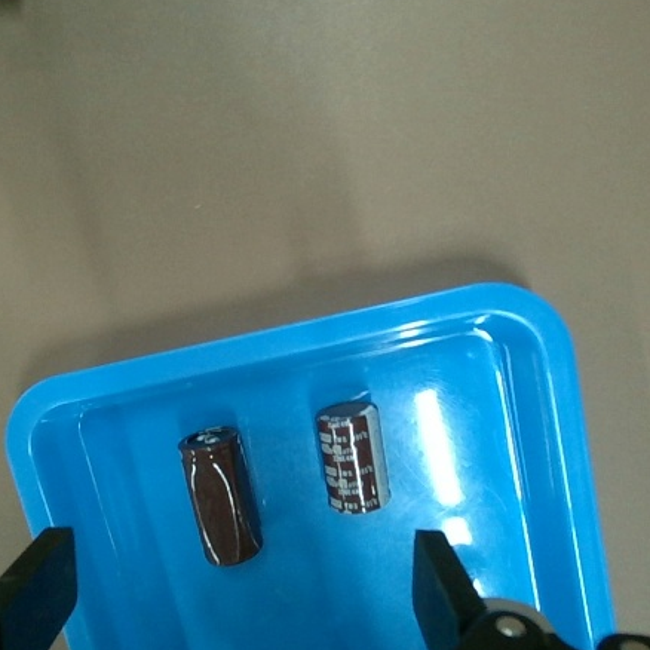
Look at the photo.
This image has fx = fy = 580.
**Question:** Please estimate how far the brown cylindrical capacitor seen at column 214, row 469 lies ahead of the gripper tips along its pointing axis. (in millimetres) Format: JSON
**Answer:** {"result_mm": 106}

